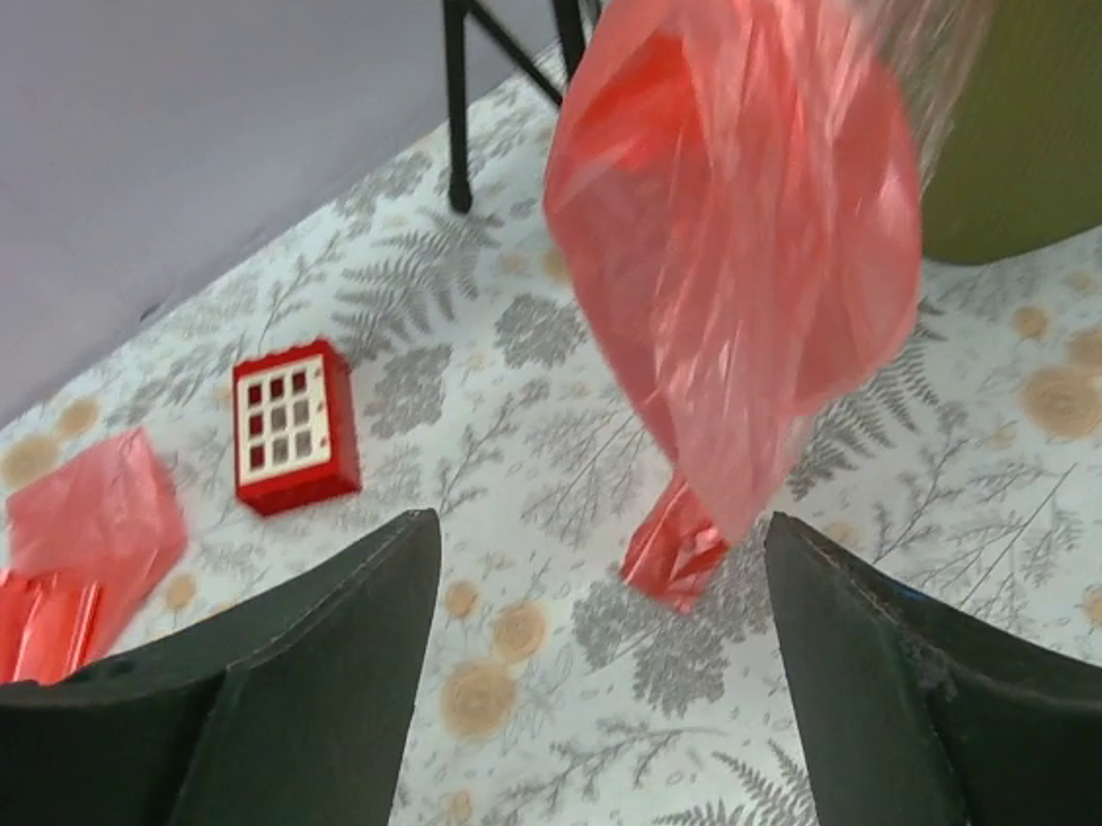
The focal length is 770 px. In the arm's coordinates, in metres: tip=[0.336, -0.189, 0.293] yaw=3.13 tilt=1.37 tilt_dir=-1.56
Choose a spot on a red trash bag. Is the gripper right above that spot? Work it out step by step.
Red trash bag: at (731, 198)
Going straight down, the gripper lands at: (666, 725)
Offset right in the picture ≈ 0.028 m
Offset up in the picture ≈ 0.062 m
Picture right, in the arm's axes = (cos(yaw), sin(yaw)) = (cos(3.13), sin(3.13)) = (-1.000, 0.012)
Picture up, in the arm's axes = (-sin(yaw), cos(yaw)) = (-0.012, -1.000)
Move = offset right * picture right + offset up * picture up = 0.028 * (-1.000, 0.012) + 0.062 * (-0.012, -1.000) = (-0.029, -0.062) m
New position = tip + move = (0.336, -0.189) + (-0.029, -0.062) = (0.307, -0.251) m
Distance to move = sqrt((-0.029)^2 + (-0.062)^2) = 0.068 m
Lined up (within 0.02 m)? 0.068 >= 0.02, so no
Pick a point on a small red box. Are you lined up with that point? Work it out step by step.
Small red box: at (297, 459)
Going straight down, the gripper lands at: (666, 725)
Offset right in the picture ≈ -0.209 m
Offset up in the picture ≈ 0.142 m
Picture right, in the arm's axes = (cos(yaw), sin(yaw)) = (cos(3.13), sin(3.13)) = (-1.000, 0.012)
Picture up, in the arm's axes = (-sin(yaw), cos(yaw)) = (-0.012, -1.000)
Move = offset right * picture right + offset up * picture up = -0.209 * (-1.000, 0.012) + 0.142 * (-0.012, -1.000) = (0.207, -0.145) m
New position = tip + move = (0.336, -0.189) + (0.207, -0.145) = (0.543, -0.334) m
Distance to move = sqrt(0.207^2 + (-0.145)^2) = 0.253 m
Lined up (within 0.02 m)? 0.253 >= 0.02, so no
